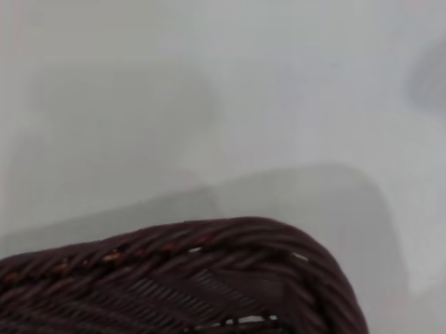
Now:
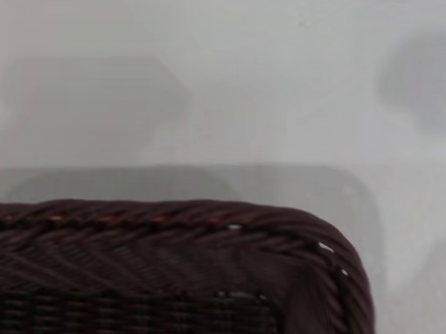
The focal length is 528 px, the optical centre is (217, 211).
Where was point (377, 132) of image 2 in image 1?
[385, 175]
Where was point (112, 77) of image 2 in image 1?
[114, 121]
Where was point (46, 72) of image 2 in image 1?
[48, 117]
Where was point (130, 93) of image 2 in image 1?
[132, 137]
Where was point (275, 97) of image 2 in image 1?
[279, 140]
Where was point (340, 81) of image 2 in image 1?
[346, 123]
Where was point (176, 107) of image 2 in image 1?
[178, 152]
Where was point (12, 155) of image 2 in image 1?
[15, 201]
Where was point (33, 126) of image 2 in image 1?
[35, 172]
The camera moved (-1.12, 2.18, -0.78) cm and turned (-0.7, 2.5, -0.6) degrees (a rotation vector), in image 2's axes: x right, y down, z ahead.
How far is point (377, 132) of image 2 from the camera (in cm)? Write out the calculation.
Match in image 1: (385, 175)
Lens distortion: small
Without the rotation = (385, 175) rotated by (0.7, -2.5, 0.6) degrees = (360, 171)
Parallax in y = 171 − 132 = 39 px
Pixels from centre = 171 − 211 = -40 px
Depth = (focal length × move down − pixels from centre × move ahead) ÷ parallax = (528 × 2.18 − (-40) × (-0.78)) ÷ 39 = (1151.04 − 31.2) ÷ 39 = 1119.84 ÷ 39 = 28.7 cm
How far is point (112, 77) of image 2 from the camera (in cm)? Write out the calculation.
Match in image 1: (114, 121)
Lens distortion: small
Without the rotation = (114, 121) rotated by (0.7, -2.5, 0.6) degrees = (91, 112)
Parallax in y = 112 − 77 = 35 px
Pixels from centre = 112 − 211 = -99 px
Depth = (focal length × move down − pixels from centre × move ahead) ÷ parallax = (528 × 2.18 − (-99) × (-0.78)) ÷ 35 = (1151.04 − 77.22) ÷ 35 = 1073.82 ÷ 35 = 30.7 cm
